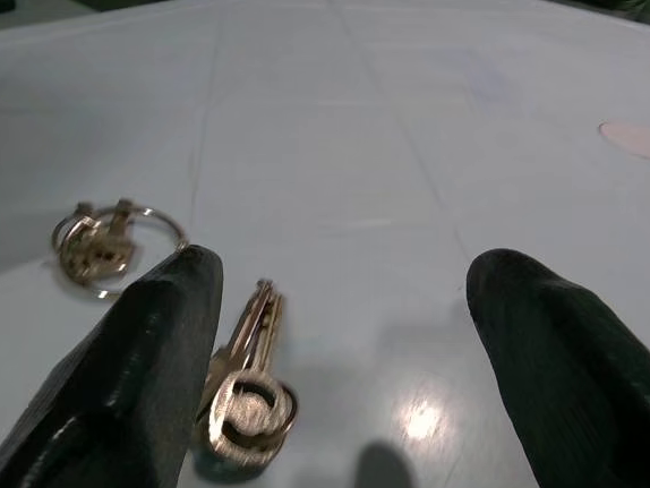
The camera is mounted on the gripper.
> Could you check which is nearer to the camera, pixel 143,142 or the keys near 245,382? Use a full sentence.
Comparing pixel 143,142 with the keys near 245,382, the nearer to the camera is the keys near 245,382.
